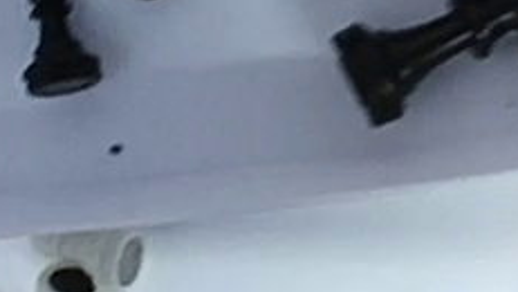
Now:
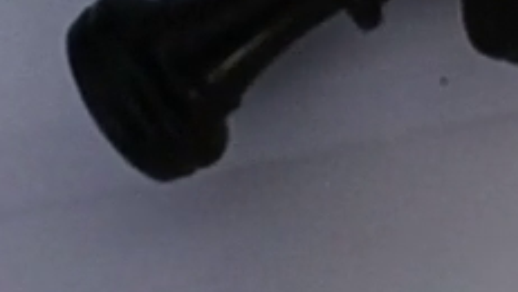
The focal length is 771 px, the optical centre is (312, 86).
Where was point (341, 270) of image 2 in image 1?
[470, 162]
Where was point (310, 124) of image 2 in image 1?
[437, 122]
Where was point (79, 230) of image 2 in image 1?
[297, 167]
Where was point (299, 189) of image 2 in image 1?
[433, 148]
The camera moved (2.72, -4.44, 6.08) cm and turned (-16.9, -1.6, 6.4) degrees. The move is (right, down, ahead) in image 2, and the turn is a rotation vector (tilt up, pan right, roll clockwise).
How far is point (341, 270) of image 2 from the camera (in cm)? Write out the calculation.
In image 1: (470, 162)
Lens distortion: small
Corrected for the turn = (470, 162) rotated by (16.9, 1.6, -6.4) degrees = (490, -87)
Disparity in y = -87 − 270 = -357 px
Pixels from centre = -87 − 86 = -173 px
Depth = (focal length × move down − pixels from centre × move ahead) ÷ disparity = (771 × (-4.44) − (-173) × 6.08) ÷ (-357) = (-3423.24 − (-1051.84)) ÷ (-357) = -2371.4 ÷ (-357) = 6.6 cm
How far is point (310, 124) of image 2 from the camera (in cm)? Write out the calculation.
In image 1: (437, 122)
Lens distortion: small
Corrected for the turn = (437, 122) rotated by (16.9, 1.6, -6.4) degrees = (454, -126)
Disparity in y = -126 − 124 = -250 px
Pixels from centre = -126 − 86 = -212 px
Depth = (focal length × move down − pixels from centre × move ahead) ÷ disparity = (771 × (-4.44) − (-212) × 6.08) ÷ (-250) = (-3423.24 − (-1288.96)) ÷ (-250) = -2134.28 ÷ (-250) = 8.5 cm
